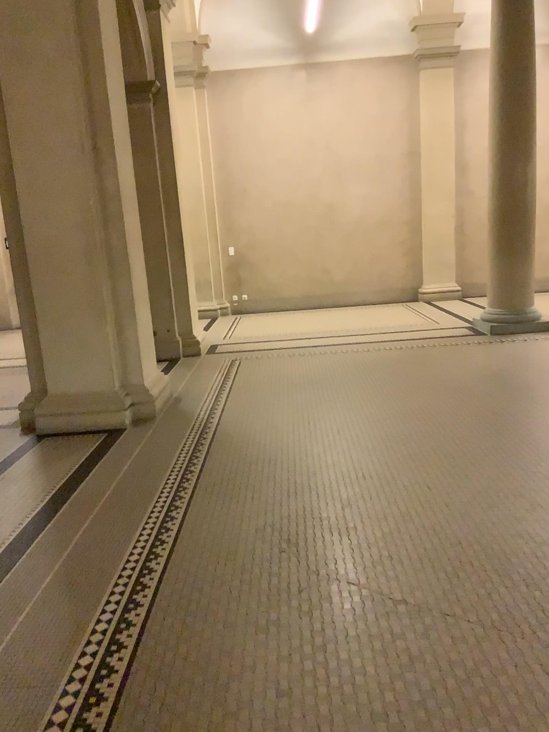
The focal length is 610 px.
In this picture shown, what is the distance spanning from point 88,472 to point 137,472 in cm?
33

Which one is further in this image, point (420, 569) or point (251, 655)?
point (420, 569)

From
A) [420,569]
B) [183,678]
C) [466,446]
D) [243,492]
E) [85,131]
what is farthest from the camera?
[85,131]

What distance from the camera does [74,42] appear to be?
4.41m

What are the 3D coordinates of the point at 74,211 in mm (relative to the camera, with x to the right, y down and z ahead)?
(-1499, -1103, 4586)

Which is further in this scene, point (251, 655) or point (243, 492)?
point (243, 492)

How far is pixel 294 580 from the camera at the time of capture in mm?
2463

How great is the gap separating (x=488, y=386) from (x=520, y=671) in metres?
3.26

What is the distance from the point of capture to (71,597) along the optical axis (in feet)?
8.01

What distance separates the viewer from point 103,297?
4.80m

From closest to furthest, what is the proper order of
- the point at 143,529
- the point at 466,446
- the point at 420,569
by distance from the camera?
the point at 420,569 → the point at 143,529 → the point at 466,446

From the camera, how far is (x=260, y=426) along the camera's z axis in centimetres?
444

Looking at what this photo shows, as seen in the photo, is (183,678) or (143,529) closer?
(183,678)

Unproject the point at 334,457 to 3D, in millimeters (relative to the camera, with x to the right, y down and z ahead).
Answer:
(380, 617, 3771)

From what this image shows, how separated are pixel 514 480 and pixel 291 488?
3.89 feet

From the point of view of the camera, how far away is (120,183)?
15.4 feet

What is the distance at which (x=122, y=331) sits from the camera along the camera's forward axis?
4.88 m

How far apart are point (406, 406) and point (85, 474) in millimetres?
2384

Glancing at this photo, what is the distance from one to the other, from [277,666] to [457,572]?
861mm

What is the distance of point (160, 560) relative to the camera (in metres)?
2.69

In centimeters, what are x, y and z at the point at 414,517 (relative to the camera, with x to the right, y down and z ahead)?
(68, 76, 291)

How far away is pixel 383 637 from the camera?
207 centimetres

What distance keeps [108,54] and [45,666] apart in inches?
163
